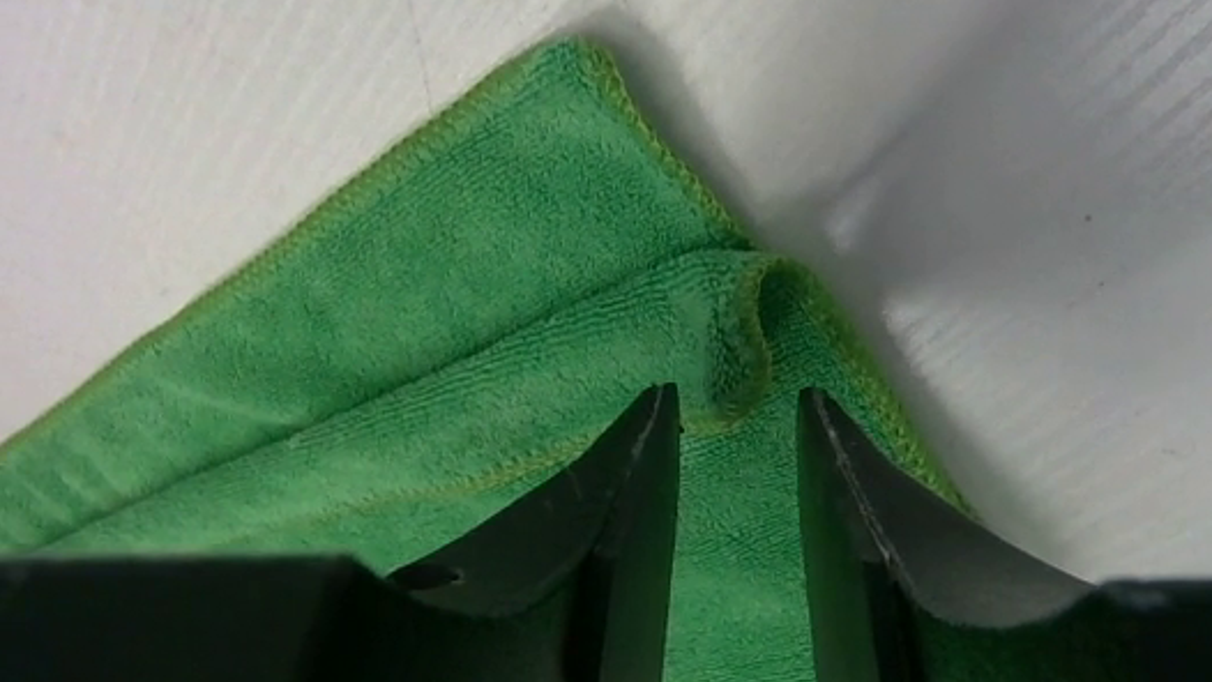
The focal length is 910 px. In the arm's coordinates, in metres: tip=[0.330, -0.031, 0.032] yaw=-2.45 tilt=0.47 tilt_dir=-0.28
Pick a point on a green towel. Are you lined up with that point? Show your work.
Green towel: pixel (752, 346)
Spot straight below the gripper: (756, 369)
Error right in the image ≈ -0.001 m
Error up in the image ≈ 0.005 m
Image right, in the arm's axes = (cos(yaw), sin(yaw)) = (cos(-2.45), sin(-2.45)) = (-0.770, -0.638)
Image up, in the arm's axes = (-sin(yaw), cos(yaw)) = (0.638, -0.770)
Move = error right × image right + error up × image up = -0.001 × (-0.770, -0.638) + 0.005 × (0.638, -0.770) = (0.004, -0.003) m
New position = tip + move = (0.330, -0.031) + (0.004, -0.003) = (0.334, -0.034) m
Distance to move = √(0.004² + (-0.003)²) = 0.005 m
Lined up (within 0.02 m)? 0.005 < 0.02, so yes
